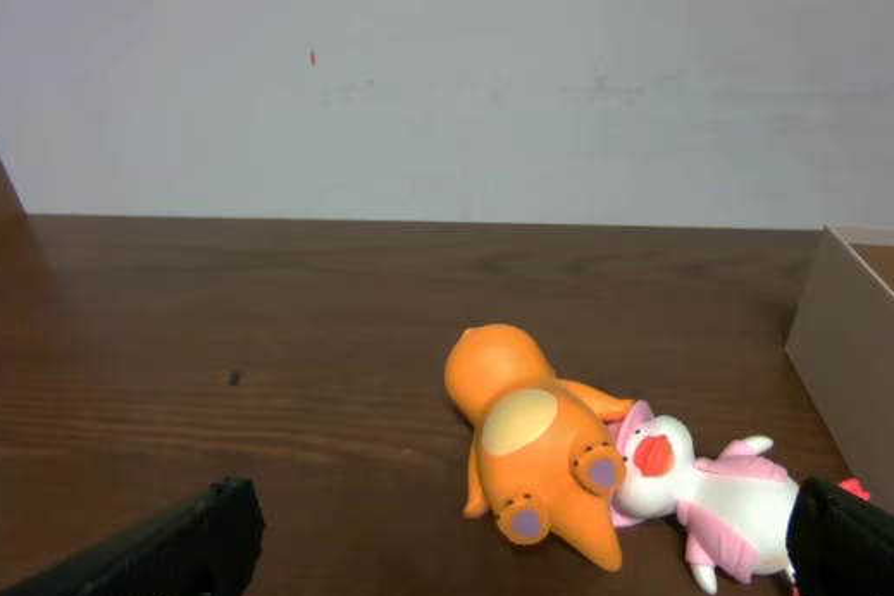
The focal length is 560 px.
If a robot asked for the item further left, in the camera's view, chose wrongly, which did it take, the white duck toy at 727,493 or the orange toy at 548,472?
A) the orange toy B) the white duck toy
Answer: B)
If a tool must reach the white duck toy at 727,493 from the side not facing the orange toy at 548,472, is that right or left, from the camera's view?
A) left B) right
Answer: B)
